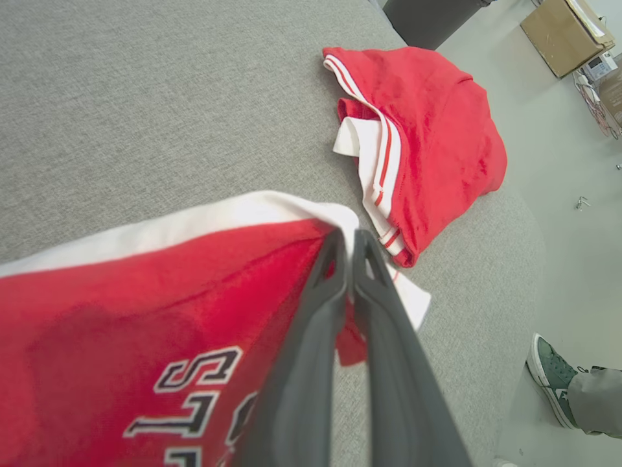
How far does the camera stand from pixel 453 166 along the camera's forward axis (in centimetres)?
30.7

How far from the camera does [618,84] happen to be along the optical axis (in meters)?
2.190

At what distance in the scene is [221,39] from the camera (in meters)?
0.257

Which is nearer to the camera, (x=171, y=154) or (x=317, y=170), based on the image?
(x=171, y=154)

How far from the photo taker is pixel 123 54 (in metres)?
0.210

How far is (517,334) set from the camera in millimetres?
322

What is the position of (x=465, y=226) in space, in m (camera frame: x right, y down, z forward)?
(0.169, -0.008, 0.332)

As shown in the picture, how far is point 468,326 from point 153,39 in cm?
34.9

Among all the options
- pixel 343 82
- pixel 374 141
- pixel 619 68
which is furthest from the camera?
pixel 619 68

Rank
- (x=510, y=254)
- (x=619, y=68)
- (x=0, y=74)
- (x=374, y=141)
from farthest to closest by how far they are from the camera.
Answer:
(x=619, y=68)
(x=510, y=254)
(x=374, y=141)
(x=0, y=74)

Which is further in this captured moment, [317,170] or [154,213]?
[317,170]

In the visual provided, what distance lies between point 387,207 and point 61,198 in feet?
0.641

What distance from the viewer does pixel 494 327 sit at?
0.304 m

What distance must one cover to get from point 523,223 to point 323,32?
0.348 metres

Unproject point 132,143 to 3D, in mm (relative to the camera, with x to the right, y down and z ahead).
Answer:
(-103, -52, 187)

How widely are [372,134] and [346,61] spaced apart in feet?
0.310

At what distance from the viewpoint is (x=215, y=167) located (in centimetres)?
20.5

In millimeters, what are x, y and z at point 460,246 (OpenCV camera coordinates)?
(156, 14, 316)

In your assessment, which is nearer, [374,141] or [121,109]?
[121,109]

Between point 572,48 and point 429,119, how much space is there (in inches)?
112.85

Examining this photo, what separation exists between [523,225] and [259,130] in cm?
36.6

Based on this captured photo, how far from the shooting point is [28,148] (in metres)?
0.162

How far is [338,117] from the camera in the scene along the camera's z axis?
0.286 metres
